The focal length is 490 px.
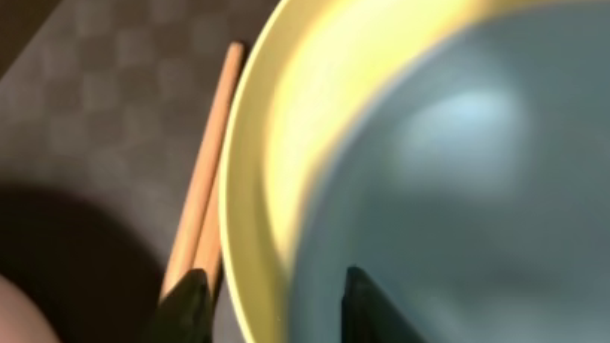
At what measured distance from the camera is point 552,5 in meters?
0.139

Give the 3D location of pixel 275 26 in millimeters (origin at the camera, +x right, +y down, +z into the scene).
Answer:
(-8, -37, 120)

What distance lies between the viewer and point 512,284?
0.140m

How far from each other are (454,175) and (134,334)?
0.106 metres

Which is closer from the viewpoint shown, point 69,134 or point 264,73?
point 264,73

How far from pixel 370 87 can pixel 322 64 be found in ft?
0.053

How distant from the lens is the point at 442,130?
0.141 m

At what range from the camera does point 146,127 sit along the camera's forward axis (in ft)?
0.490

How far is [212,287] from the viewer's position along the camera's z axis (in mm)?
142

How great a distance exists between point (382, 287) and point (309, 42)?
0.070m

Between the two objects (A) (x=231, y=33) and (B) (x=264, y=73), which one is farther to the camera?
(A) (x=231, y=33)

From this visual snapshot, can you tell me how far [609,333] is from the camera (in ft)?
0.454

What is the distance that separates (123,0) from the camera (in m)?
0.151

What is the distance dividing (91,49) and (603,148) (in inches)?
6.15

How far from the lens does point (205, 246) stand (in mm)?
143

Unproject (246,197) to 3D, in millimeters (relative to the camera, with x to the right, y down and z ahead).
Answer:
(-15, 6, 123)

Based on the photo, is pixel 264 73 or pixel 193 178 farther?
pixel 193 178

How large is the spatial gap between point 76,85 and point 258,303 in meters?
0.091

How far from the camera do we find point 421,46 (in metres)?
0.140

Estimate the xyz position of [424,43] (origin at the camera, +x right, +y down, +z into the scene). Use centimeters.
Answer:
(3.4, -3.7, 14.0)

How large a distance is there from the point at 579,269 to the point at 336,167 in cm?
7.2
